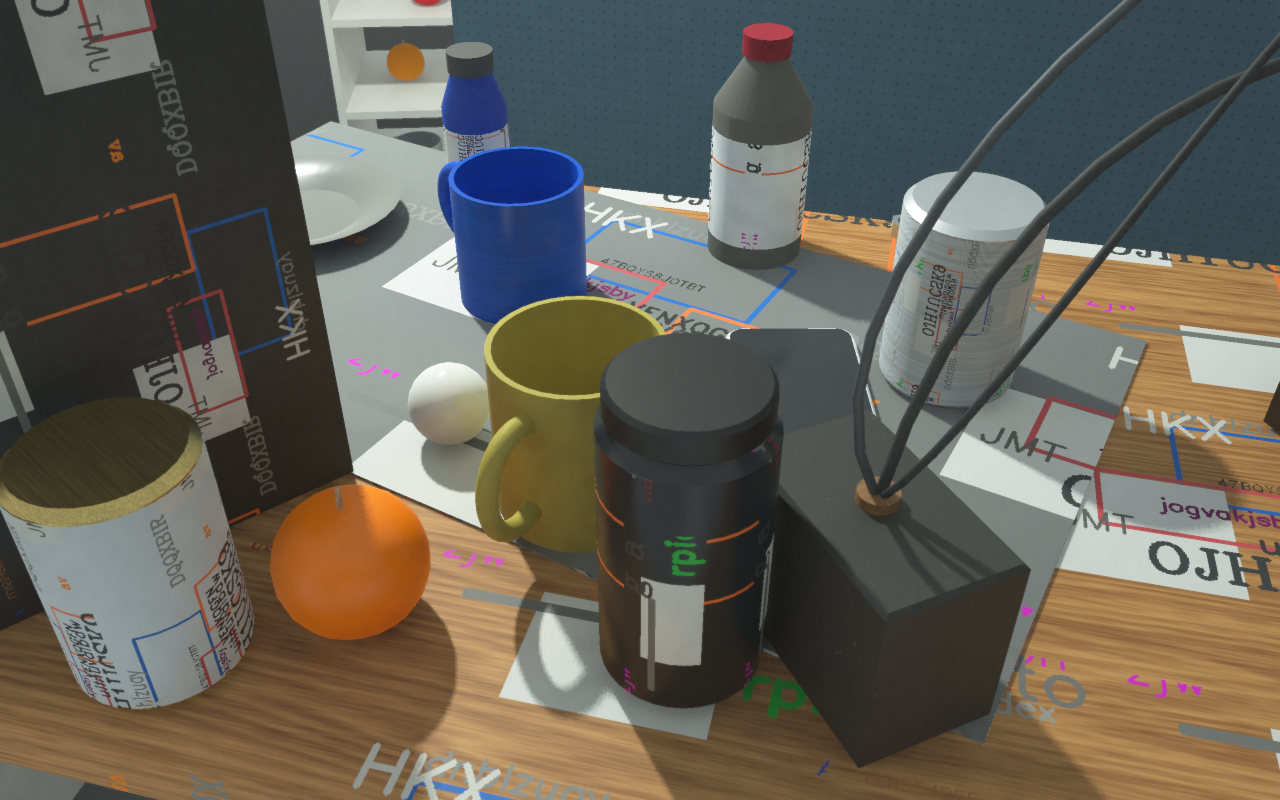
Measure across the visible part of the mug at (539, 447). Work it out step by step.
Physical size: about 12.4 cm
Opposite edges: (510, 541), (588, 296)
Size in pixels = sqrt((588 - 510)^2 + (541 - 296)^2) = 257 px
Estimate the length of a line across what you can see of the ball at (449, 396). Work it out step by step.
Physical size: about 4.1 cm
Opposite edges: (449, 363), (449, 444)
Size in pixels = 444 - 363 = 81 px
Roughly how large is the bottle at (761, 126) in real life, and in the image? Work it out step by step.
Physical size: about 15.3 cm
Opposite edges: (755, 269), (767, 23)
Size in pixels = sqrt((767 - 755)^2 + (269 - 23)^2) = 246 px
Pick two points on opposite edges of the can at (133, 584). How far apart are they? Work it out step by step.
Physical size: about 12.6 cm
Opposite edges: (82, 404), (168, 705)
Size in pixels = sqrt((168 - 82)^2 + (705 - 404)^2) = 313 px
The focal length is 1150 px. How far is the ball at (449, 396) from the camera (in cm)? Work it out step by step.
Depth = focal length * physical size / size in pixels = 1150 * 4.1 / 81 = 58.2 cm
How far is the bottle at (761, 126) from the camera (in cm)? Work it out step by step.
Depth = focal length * physical size / size in pixels = 1150 * 15.3 / 246 = 71.5 cm
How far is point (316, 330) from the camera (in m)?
0.534
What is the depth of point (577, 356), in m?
0.573
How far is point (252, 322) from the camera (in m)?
0.510
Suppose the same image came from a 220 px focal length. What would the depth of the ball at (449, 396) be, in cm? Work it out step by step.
Depth = focal length * physical size / size in pixels = 220 * 4.1 / 81 = 11.1 cm
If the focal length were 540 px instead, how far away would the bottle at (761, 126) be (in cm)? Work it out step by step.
Depth = focal length * physical size / size in pixels = 540 * 15.3 / 246 = 33.6 cm
